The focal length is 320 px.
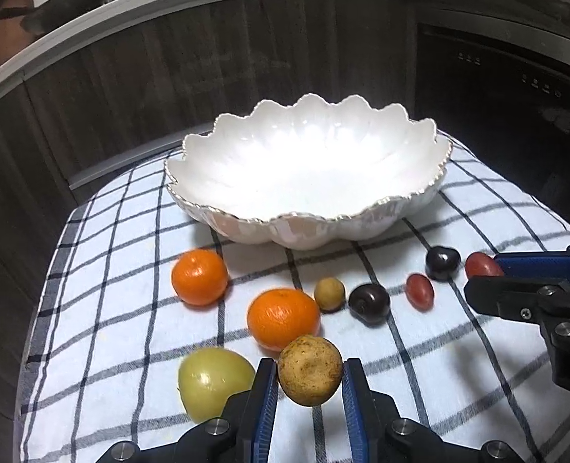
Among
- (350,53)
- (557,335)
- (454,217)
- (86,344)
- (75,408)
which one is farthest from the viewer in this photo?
(350,53)

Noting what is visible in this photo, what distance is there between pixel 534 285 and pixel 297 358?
0.095 m

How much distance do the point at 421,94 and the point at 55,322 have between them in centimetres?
93.8

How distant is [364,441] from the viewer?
62mm

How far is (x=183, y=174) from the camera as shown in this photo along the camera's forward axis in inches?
12.44

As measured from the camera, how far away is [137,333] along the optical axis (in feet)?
0.736

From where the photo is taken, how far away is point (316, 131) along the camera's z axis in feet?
1.348

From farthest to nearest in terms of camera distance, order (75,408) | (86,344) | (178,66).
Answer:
(178,66) > (86,344) > (75,408)

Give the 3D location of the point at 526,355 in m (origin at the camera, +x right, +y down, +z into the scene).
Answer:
(0.165, 0.078, 0.156)

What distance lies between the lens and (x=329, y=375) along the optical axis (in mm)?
100

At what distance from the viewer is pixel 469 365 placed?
164 millimetres

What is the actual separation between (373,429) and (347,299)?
0.160 meters

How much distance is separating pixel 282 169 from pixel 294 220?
0.194 meters

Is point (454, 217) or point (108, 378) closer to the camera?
point (108, 378)

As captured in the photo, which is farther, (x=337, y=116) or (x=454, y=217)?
(x=337, y=116)

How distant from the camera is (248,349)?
202 mm

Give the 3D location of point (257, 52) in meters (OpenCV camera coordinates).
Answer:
(-0.072, -0.440, 0.680)

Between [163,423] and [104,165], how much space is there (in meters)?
0.744

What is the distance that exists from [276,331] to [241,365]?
1.21 inches

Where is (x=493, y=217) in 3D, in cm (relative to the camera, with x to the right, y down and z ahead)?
(20.8, -2.3, 26.9)

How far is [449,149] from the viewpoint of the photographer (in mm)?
254

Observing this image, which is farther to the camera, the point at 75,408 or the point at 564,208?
the point at 564,208
